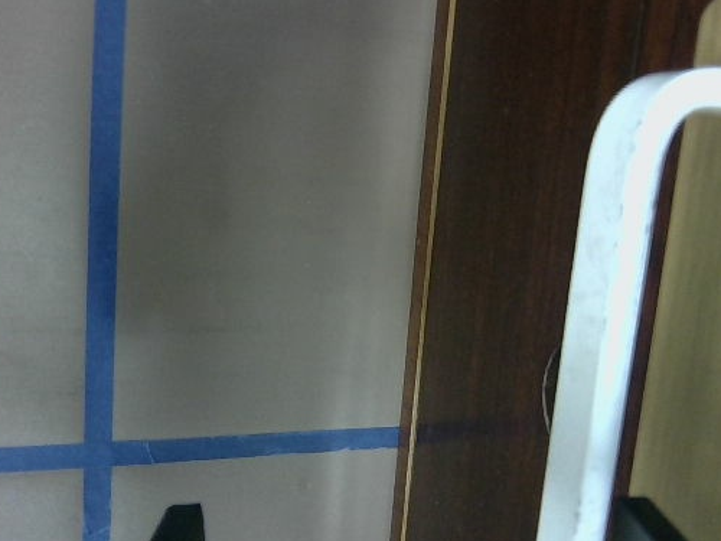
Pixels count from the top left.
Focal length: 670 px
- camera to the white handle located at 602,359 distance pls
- 0.128 m
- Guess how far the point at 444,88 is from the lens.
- 0.260 m
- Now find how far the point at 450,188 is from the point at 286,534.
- 0.162 m
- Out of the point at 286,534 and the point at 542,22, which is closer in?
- the point at 542,22
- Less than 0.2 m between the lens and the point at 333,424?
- no
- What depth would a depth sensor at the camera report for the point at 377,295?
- 0.281 m
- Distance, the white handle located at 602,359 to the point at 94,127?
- 0.185 m
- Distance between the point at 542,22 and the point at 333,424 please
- 0.176 m
